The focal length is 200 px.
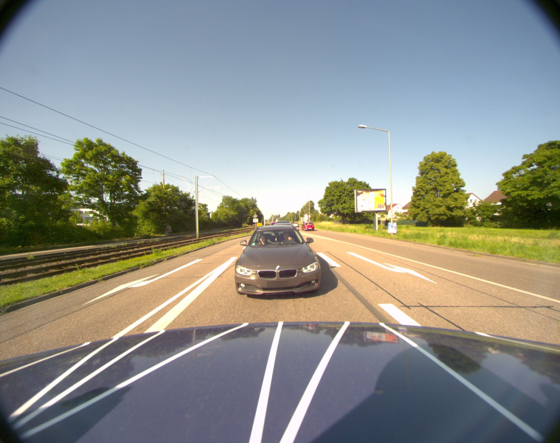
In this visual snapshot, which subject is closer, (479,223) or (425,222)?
(479,223)

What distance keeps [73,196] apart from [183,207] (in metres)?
17.7

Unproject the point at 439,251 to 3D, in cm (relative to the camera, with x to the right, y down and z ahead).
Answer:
(891, 153, 1108)

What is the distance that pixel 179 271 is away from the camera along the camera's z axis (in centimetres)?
742

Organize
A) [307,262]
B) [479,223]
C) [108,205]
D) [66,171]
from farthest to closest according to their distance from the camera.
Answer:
1. [479,223]
2. [108,205]
3. [66,171]
4. [307,262]

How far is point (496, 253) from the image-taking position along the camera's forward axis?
852 cm

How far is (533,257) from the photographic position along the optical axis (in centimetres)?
735

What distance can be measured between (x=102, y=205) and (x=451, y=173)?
177 ft

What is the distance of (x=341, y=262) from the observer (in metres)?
7.89

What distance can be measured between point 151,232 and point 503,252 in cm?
3682

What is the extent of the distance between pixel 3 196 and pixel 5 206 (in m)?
2.13

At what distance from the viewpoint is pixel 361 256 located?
29.6 ft

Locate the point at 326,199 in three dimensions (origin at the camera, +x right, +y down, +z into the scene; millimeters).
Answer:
(14511, -7649, 62977)

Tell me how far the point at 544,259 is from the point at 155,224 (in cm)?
3745

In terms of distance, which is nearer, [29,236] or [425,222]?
[29,236]

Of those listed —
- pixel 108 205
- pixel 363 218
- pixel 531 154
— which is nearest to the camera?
pixel 108 205

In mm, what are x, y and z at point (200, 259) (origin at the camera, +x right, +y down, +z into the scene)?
(-3948, 1756, 9625)

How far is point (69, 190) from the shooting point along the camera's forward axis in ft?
64.3

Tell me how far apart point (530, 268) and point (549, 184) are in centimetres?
2685

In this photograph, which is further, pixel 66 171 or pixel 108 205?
pixel 108 205

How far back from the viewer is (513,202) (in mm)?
27535

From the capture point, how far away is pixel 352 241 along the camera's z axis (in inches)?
620

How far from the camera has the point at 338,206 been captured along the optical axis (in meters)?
58.5
